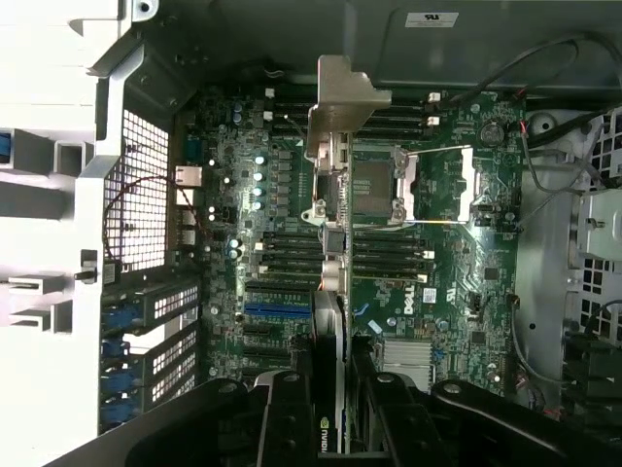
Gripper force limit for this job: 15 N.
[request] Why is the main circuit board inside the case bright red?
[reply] It's green, not red.
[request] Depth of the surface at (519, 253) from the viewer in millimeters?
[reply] 348 millimeters.
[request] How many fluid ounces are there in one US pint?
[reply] 16 fluid ounces
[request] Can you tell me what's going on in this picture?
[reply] A gripper is holding a graphics card upright over a green motherboard inside an open computer case.
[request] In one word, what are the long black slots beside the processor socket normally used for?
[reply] Memory
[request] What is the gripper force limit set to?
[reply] 15 N
